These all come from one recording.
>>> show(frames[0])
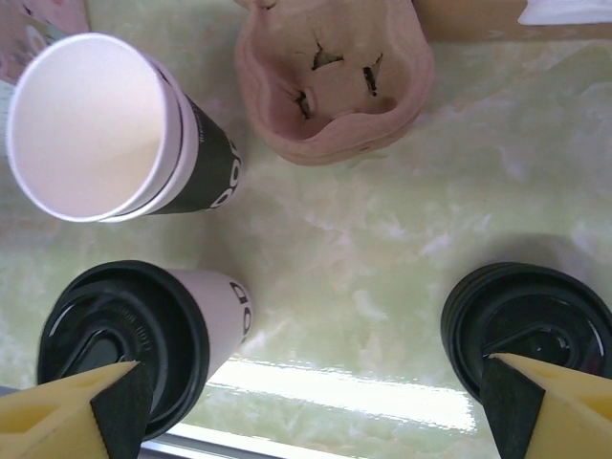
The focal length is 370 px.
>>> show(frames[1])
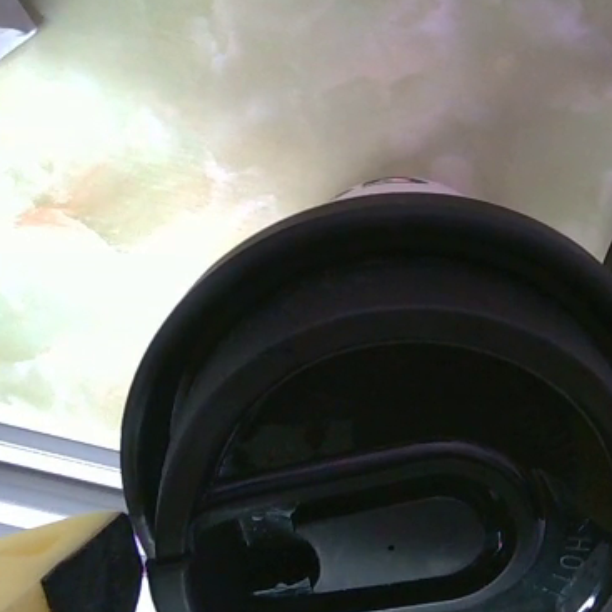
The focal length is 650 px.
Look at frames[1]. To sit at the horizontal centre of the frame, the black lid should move left.
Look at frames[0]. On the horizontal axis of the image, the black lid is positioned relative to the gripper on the left.
